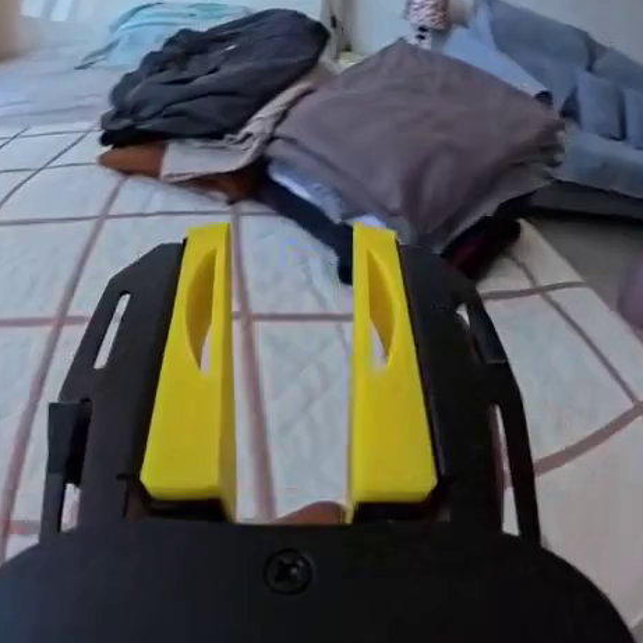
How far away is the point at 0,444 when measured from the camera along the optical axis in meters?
0.239

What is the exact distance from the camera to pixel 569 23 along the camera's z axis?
1.581m

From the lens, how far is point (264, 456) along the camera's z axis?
28.1 centimetres

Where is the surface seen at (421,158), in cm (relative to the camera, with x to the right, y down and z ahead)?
(10.2, -16.0, 36.2)

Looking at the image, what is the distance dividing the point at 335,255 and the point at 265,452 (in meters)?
0.272

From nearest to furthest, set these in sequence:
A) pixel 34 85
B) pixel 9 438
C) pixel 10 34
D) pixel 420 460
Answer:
pixel 420 460
pixel 9 438
pixel 34 85
pixel 10 34

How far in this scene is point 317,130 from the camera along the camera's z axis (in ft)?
1.345

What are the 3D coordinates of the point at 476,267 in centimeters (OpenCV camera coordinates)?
(18.1, -6.0, 43.4)

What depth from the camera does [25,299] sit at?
34.7 cm

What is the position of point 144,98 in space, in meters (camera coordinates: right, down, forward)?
(-0.256, -0.319, 0.470)

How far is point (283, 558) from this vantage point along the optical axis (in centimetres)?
5.1

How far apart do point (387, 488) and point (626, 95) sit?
258.7cm

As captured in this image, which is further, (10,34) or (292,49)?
(10,34)

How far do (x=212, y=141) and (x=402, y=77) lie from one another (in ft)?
0.894

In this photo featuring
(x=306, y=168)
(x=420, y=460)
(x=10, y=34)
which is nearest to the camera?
(x=420, y=460)

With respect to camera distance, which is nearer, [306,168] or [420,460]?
[420,460]

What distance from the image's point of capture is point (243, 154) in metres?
0.472

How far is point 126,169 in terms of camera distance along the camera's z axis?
55.0 cm

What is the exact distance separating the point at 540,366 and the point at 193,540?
0.411 meters

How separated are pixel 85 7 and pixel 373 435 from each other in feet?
7.467

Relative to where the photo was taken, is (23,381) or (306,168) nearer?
(23,381)

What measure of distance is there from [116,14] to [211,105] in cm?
170.7

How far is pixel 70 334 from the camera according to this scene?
32.9 cm
